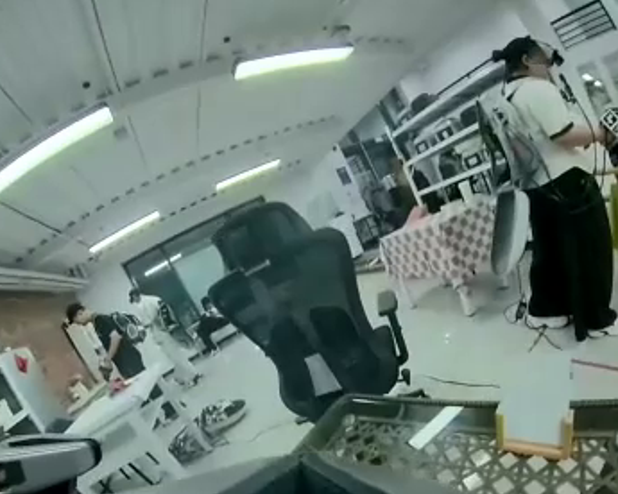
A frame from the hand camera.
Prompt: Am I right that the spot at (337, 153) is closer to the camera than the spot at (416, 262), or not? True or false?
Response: false

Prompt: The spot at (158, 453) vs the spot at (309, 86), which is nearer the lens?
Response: spot at (158, 453)

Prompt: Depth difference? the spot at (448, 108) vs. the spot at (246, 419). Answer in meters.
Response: 1.15

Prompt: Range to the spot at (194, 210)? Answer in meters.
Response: 4.76

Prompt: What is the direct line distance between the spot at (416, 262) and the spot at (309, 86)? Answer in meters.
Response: 2.79

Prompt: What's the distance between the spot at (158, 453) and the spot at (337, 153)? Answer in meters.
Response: 5.49

